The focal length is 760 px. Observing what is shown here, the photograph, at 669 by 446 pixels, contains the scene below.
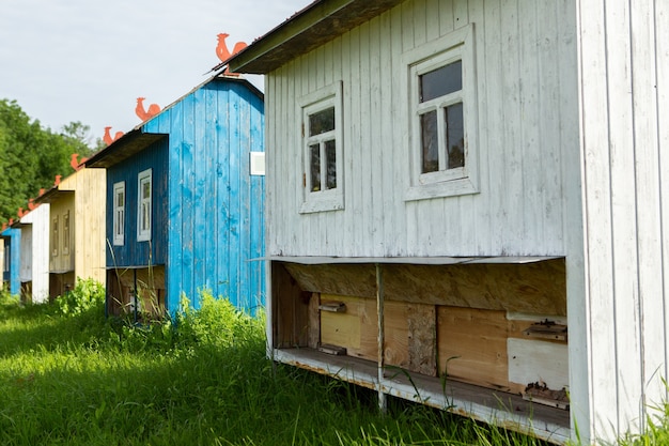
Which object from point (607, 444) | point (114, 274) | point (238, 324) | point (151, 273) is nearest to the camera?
point (607, 444)

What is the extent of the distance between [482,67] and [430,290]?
2207 millimetres

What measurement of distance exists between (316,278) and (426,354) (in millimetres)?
2012

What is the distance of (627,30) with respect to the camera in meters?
5.60

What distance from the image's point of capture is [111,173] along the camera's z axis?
59.5 feet

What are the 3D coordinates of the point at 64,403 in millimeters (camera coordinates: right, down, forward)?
(-3011, 2015, 8445)

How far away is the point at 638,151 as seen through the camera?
18.2 feet

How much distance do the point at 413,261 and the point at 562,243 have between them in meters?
1.39

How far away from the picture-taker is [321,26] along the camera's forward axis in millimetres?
7957

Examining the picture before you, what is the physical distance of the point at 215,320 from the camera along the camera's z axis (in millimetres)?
12828

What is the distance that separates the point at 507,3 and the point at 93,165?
1424 cm

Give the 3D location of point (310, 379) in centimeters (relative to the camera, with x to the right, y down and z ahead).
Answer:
(-28, 182, 883)

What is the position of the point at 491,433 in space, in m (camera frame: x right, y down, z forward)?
(1.27, 1.71, 6.15)

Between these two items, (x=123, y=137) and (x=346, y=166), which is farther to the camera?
(x=123, y=137)

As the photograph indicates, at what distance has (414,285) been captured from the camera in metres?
7.41

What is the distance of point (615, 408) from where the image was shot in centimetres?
524

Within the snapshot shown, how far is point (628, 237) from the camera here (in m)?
5.43

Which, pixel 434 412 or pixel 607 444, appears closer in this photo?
pixel 607 444

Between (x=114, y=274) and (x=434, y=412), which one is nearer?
(x=434, y=412)

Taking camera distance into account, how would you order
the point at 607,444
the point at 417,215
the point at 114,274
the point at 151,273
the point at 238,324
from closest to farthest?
the point at 607,444
the point at 417,215
the point at 238,324
the point at 151,273
the point at 114,274

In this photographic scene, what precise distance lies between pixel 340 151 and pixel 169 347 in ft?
19.1

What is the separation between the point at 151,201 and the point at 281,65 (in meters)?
6.20

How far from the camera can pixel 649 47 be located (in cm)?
569
